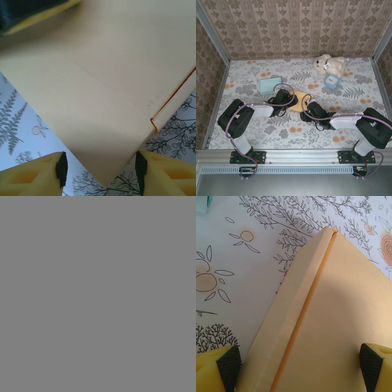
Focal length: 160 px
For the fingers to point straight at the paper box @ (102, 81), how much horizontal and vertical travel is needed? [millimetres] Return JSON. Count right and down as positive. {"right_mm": 1, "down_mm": -42}
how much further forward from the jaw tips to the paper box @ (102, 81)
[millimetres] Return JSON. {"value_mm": 17}
